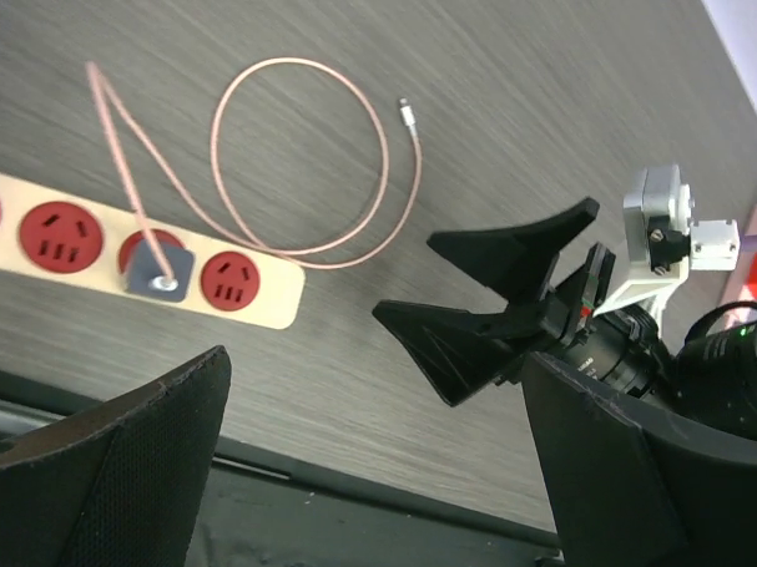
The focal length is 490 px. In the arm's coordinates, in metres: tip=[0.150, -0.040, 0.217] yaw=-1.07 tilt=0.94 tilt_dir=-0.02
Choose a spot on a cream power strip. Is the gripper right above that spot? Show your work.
Cream power strip: at (54, 236)
Where the gripper would land: (219, 307)
Gap right in the picture: about -0.081 m
Gap up in the picture: about 0.042 m
Picture right, in the arm's axes = (cos(yaw), sin(yaw)) = (cos(-1.07), sin(-1.07)) = (0.480, -0.877)
Picture up, in the arm's axes = (-sin(yaw), cos(yaw)) = (0.877, 0.480)
Move = gap right * picture right + gap up * picture up = -0.081 * (0.480, -0.877) + 0.042 * (0.877, 0.480) = (-0.002, 0.091) m
Target = tip + move = (0.150, -0.040) + (-0.002, 0.091) = (0.148, 0.051) m
Distance to move = sqrt((-0.002)^2 + 0.091^2) = 0.091 m
Lined up (within 0.02 m)? 0.091 >= 0.02, so no
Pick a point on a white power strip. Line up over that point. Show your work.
White power strip: at (272, 308)
Where the gripper would land: (219, 307)
Gap right in the picture: about 0.035 m
Gap up in the picture: about -0.003 m
Picture right, in the arm's axes = (cos(yaw), sin(yaw)) = (cos(-1.07), sin(-1.07)) = (0.480, -0.877)
Picture up, in the arm's axes = (-sin(yaw), cos(yaw)) = (0.877, 0.480)
Move = gap right * picture right + gap up * picture up = 0.035 * (0.480, -0.877) + (-0.003) * (0.877, 0.480) = (0.014, -0.032) m
Target = tip + move = (0.150, -0.040) + (0.014, -0.032) = (0.164, -0.072) m
Distance to move = sqrt(0.014^2 + (-0.032)^2) = 0.035 m
Already lined up (within 0.02 m)? 0.035 >= 0.02, so no
